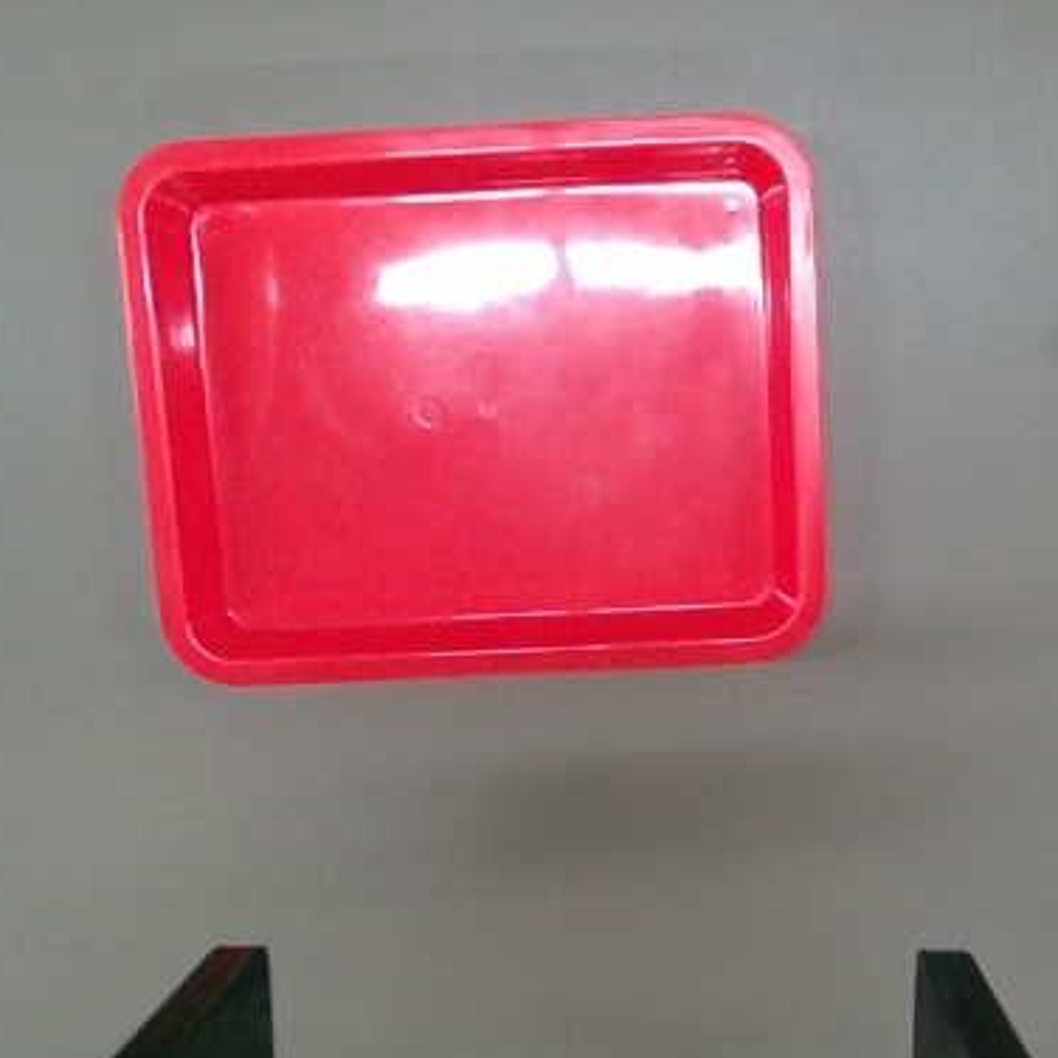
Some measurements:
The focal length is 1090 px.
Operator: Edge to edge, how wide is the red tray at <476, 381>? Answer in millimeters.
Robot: 326 millimeters
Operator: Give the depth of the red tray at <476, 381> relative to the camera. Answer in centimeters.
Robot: 55.1 centimeters
